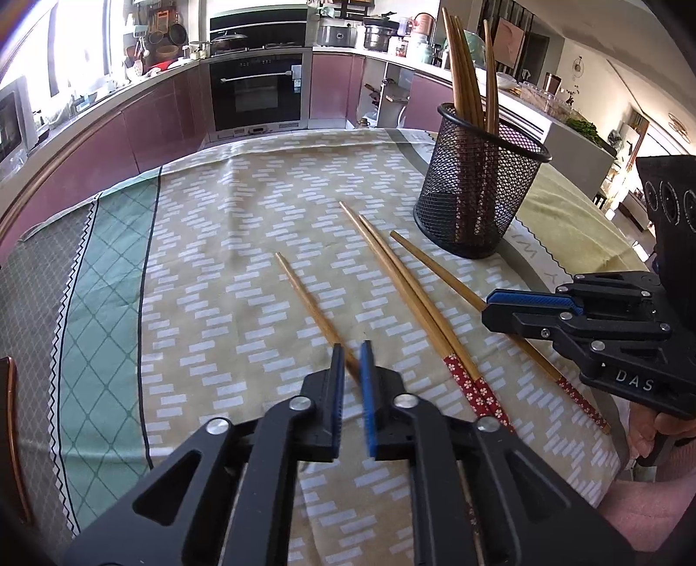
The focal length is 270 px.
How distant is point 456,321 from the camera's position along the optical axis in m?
0.16

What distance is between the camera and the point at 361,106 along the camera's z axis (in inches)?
69.46

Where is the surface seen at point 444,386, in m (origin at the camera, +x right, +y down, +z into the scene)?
(0.051, 0.056, 0.129)

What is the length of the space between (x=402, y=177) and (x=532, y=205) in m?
0.17

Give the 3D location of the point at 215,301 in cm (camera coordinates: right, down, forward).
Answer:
(-8.1, 1.2, 14.6)

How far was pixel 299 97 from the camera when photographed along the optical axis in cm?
183.2

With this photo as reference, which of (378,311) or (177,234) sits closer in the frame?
(378,311)

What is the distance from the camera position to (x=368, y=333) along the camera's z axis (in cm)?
14.6

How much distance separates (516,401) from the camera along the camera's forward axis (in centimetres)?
12.4

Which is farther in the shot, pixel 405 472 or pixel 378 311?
pixel 378 311

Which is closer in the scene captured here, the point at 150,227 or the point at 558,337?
the point at 558,337

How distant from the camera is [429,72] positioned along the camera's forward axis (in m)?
0.87

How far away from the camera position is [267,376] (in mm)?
124

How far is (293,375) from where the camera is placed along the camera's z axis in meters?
0.13

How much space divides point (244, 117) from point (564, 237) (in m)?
2.38

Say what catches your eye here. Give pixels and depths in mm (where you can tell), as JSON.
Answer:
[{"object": "tablecloth", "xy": [218, 261], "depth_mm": 164}, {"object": "mesh cup", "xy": [476, 183]}]

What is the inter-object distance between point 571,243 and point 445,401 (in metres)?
0.26

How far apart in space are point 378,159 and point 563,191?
1.093ft
